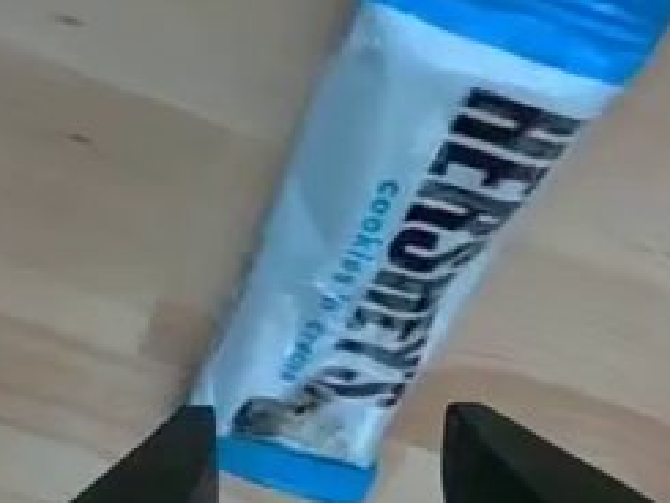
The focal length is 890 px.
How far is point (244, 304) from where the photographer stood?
5.03 inches

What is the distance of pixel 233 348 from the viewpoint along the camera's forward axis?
0.130 meters

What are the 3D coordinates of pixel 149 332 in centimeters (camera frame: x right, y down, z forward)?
(-2.9, 1.3, 13.7)

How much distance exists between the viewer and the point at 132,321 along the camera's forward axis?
0.136m

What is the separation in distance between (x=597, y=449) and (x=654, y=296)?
3.4 centimetres

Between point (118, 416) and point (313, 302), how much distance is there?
4.9 centimetres

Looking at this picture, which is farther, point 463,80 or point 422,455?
point 422,455

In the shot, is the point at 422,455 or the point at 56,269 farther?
the point at 422,455

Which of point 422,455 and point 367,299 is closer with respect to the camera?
point 367,299

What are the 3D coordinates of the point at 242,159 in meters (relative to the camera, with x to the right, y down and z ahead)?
(-0.012, -0.012, 0.118)

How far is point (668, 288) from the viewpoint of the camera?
13.0 cm

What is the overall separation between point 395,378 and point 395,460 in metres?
0.029

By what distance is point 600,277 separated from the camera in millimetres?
130

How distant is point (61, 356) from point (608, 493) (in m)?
0.091

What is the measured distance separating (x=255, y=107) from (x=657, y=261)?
0.060 meters

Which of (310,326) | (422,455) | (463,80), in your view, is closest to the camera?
(463,80)

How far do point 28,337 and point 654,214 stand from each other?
0.311 feet

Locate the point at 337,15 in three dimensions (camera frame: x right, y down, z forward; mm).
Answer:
(0, -27, 106)

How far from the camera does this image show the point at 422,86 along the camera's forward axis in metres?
0.103

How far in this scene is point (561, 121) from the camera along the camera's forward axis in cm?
10.6

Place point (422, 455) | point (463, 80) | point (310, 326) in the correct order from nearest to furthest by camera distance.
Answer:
point (463, 80) < point (310, 326) < point (422, 455)

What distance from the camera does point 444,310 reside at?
12.4 centimetres

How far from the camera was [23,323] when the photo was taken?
137mm
